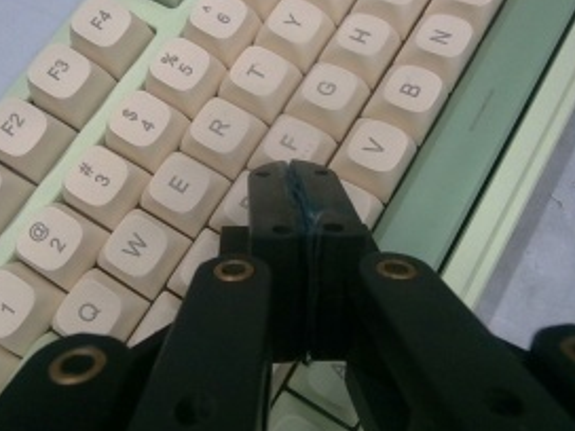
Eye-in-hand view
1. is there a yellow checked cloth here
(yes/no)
No
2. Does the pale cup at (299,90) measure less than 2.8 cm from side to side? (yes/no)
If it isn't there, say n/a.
n/a
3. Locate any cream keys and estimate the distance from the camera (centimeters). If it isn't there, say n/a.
(180,184), 12 cm
